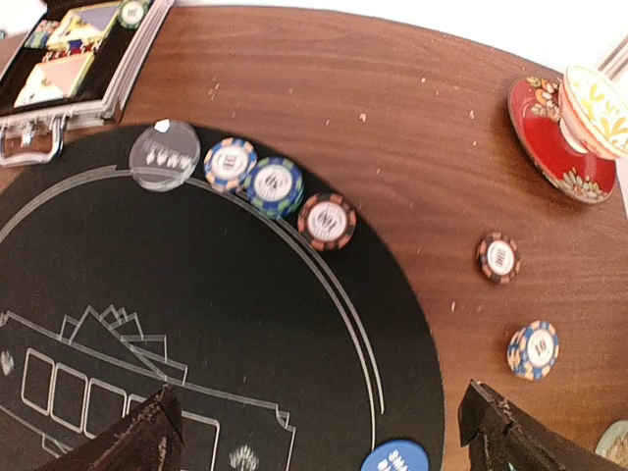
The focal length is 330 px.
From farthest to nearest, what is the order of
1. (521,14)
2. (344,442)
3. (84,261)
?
(521,14)
(84,261)
(344,442)

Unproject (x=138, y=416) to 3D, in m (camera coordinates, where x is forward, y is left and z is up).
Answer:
(0.071, 0.049, -0.049)

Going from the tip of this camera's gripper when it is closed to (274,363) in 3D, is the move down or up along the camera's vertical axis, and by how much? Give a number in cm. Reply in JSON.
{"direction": "down", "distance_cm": 3.1}

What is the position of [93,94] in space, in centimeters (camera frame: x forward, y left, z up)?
(23.2, 20.1, 12.3)

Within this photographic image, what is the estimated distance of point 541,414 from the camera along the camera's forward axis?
0.20m

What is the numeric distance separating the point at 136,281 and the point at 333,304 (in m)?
0.14

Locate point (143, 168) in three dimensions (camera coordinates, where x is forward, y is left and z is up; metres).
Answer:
(0.238, 0.140, 0.052)

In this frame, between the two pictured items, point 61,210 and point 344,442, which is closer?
point 344,442

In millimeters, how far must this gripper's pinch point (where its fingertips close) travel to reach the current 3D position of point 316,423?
125

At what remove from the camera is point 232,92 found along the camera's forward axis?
0.907ft

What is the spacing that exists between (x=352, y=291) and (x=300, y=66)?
0.705 ft

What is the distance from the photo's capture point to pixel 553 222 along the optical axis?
25.8cm

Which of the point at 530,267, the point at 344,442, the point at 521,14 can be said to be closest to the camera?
the point at 344,442

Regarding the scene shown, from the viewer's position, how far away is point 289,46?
301 mm

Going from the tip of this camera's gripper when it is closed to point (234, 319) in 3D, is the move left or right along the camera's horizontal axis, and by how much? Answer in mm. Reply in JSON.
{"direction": "left", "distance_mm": 59}

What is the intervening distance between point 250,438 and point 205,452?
0.113 ft

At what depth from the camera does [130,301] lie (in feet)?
0.69

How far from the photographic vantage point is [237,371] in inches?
7.98

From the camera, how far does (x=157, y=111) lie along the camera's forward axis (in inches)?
10.49

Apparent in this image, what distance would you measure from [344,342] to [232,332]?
2.98 inches

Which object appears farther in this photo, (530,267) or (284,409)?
(530,267)

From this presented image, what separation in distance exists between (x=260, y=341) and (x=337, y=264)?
74 mm

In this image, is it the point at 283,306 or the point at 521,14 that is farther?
the point at 521,14

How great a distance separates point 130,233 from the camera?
227 millimetres

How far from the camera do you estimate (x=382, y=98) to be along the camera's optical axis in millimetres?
285

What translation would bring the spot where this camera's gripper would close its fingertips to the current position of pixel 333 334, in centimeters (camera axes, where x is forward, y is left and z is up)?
(12.3, -0.8, -1.3)

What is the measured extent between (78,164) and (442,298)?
327 mm
